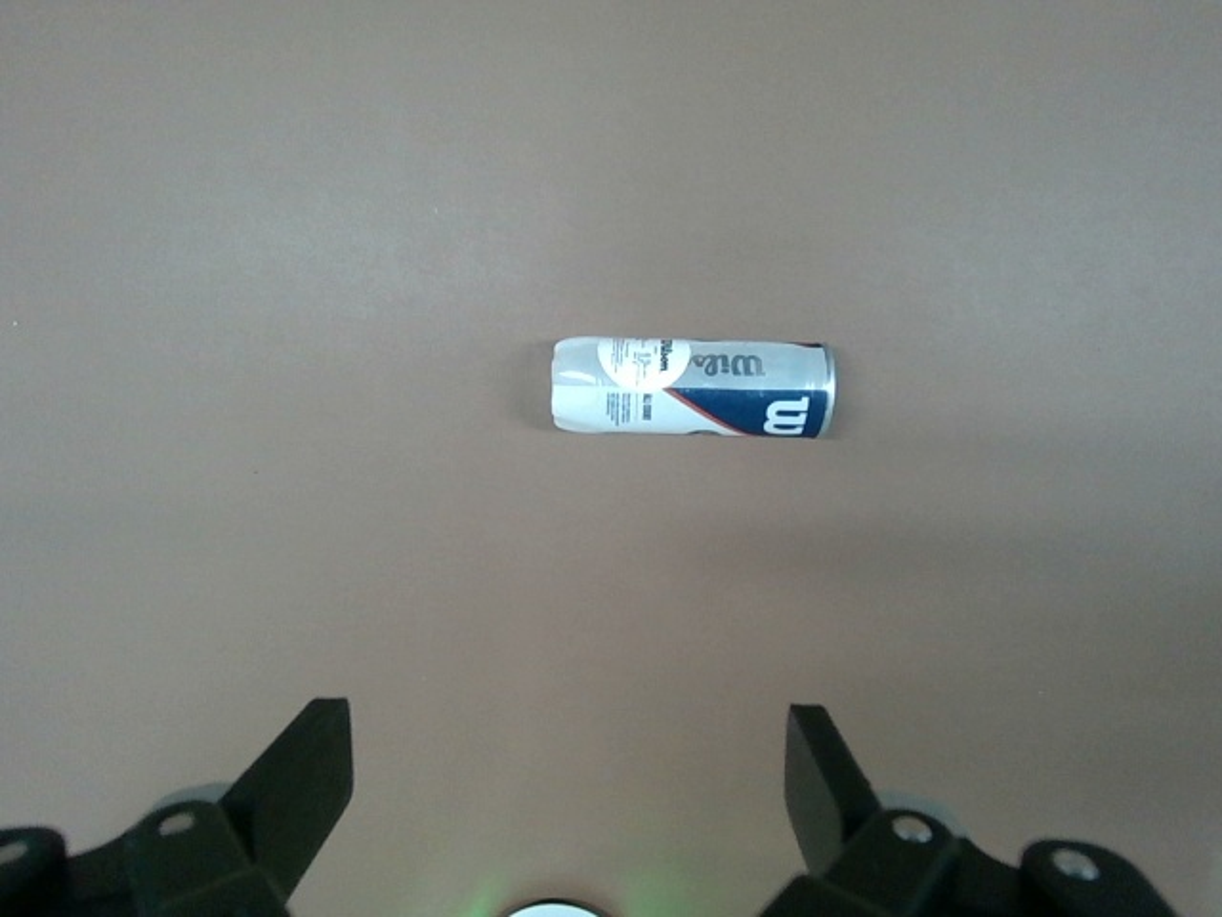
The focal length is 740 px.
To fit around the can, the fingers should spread 7.0 centimetres.
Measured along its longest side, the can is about 21.3 centimetres.
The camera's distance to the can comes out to 55.1 centimetres.
